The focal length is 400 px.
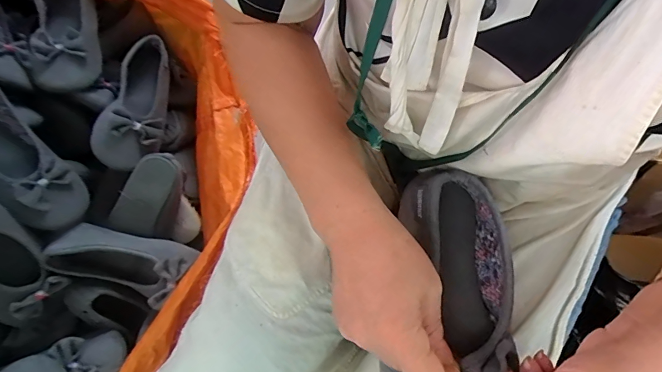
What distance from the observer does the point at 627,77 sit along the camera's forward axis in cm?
18.2

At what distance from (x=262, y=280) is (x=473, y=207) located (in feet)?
0.639

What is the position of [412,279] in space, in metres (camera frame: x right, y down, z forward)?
(0.052, 0.060, 0.255)

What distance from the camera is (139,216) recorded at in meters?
0.594

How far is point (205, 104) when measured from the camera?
2.237 feet

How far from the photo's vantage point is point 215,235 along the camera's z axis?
523 millimetres

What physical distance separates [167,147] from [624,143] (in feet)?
2.138

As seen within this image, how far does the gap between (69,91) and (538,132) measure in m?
0.661

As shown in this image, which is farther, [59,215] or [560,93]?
[59,215]

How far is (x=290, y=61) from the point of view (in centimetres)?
30.4

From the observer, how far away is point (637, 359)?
0.695 feet

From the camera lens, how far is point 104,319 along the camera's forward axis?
22.41 inches

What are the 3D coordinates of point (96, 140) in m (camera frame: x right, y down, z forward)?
(-0.354, -0.069, 0.596)

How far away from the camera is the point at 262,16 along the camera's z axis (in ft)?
0.956

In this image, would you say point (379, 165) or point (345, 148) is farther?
point (379, 165)

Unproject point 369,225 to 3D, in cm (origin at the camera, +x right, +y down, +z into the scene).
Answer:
(2.6, 2.6, 26.2)

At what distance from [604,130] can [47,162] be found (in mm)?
630

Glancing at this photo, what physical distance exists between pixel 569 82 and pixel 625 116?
0.101 feet

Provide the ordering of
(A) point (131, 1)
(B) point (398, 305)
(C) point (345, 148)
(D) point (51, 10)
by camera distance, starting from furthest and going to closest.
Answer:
1. (A) point (131, 1)
2. (D) point (51, 10)
3. (C) point (345, 148)
4. (B) point (398, 305)

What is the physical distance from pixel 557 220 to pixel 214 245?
0.398m

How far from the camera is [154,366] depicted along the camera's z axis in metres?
0.500

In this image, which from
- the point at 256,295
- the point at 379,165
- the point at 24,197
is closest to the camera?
the point at 256,295

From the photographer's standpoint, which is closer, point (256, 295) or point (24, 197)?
point (256, 295)
